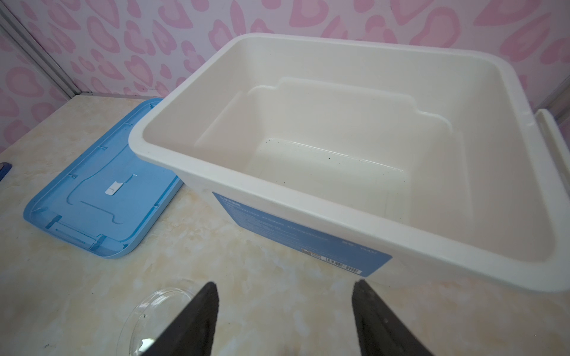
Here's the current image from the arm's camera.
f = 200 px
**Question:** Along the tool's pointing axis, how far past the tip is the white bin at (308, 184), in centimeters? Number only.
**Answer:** 23.8

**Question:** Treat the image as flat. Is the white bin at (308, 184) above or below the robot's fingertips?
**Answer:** above

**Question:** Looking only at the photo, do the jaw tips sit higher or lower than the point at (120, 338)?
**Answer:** higher

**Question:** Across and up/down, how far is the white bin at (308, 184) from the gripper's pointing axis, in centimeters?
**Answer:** 4.6 right, then 7.5 down

